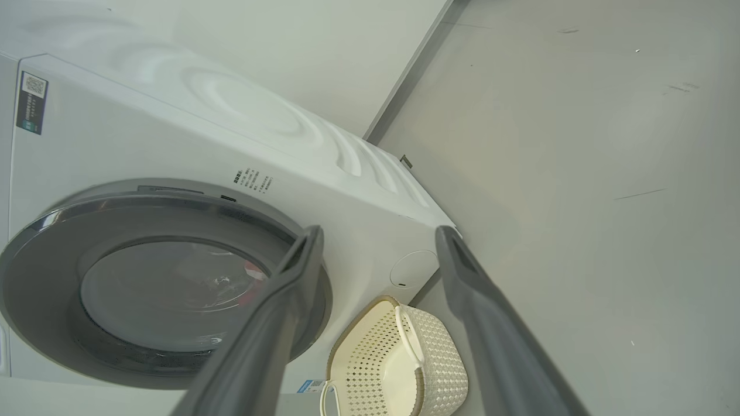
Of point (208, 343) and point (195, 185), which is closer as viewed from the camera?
point (195, 185)

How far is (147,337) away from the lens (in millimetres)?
504

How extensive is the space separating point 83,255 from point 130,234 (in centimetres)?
7.5

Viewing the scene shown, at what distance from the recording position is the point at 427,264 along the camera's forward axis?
20.35 inches

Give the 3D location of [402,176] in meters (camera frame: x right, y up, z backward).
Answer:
(0.069, 0.067, -0.626)

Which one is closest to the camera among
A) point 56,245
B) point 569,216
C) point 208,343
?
point 56,245

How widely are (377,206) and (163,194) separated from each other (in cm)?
26.5

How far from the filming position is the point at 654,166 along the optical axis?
14.41 inches

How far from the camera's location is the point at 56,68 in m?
0.261

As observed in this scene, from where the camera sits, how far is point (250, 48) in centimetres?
73.7

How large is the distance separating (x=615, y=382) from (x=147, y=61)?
2.335 feet

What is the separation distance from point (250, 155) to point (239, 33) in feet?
1.833

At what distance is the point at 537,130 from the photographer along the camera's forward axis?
548mm

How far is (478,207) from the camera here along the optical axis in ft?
1.958

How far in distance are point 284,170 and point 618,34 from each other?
0.606 meters

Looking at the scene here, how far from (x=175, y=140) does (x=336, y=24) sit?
0.609 m

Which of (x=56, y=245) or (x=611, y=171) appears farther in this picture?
(x=611, y=171)

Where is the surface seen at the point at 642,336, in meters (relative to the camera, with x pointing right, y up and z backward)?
(0.304, -0.144, -0.311)

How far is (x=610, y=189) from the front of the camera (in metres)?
0.401

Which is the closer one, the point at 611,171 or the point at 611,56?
the point at 611,171

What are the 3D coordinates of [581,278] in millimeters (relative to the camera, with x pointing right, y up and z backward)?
(287, -96, -389)

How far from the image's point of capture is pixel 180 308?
52.4cm

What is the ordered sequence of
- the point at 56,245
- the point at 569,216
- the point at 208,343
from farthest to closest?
1. the point at 208,343
2. the point at 569,216
3. the point at 56,245
